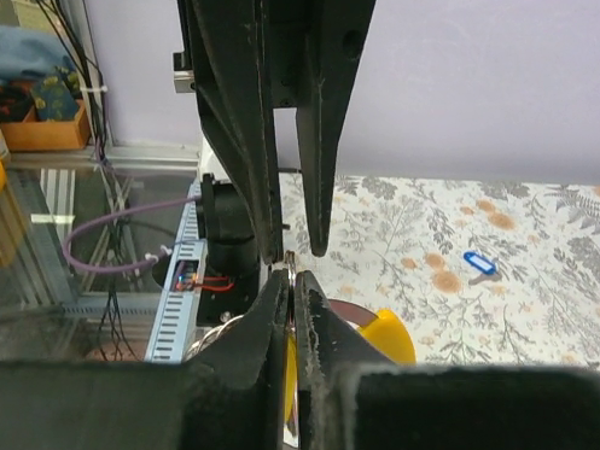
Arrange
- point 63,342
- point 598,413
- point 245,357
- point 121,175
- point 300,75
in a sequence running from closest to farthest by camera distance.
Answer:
point 598,413 → point 245,357 → point 300,75 → point 63,342 → point 121,175

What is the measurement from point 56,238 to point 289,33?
582mm

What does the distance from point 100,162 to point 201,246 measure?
0.938 feet

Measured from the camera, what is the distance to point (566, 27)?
0.728 m

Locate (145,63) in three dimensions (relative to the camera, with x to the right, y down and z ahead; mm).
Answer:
(-247, -258, 747)

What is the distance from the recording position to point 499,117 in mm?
825

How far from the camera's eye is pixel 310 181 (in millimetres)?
178

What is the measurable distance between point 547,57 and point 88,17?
72.0 cm

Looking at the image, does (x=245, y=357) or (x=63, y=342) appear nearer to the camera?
(x=245, y=357)

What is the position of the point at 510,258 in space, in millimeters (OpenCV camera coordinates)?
(298, 48, 672)

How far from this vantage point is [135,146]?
2.730ft

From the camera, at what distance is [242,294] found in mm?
576

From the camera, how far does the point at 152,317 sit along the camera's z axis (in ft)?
1.815

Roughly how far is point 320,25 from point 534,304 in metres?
0.565

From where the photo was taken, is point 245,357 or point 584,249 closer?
point 245,357

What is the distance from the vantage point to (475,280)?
63.3 cm

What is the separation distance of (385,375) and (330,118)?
0.469 ft

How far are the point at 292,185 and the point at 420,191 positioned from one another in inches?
8.39

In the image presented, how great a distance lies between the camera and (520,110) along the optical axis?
81.8 cm

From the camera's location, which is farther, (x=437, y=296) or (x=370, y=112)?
(x=370, y=112)

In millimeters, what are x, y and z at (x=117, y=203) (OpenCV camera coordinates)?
(-279, -33, 718)

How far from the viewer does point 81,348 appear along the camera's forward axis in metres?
0.513

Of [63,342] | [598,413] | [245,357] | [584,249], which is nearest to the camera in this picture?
[598,413]
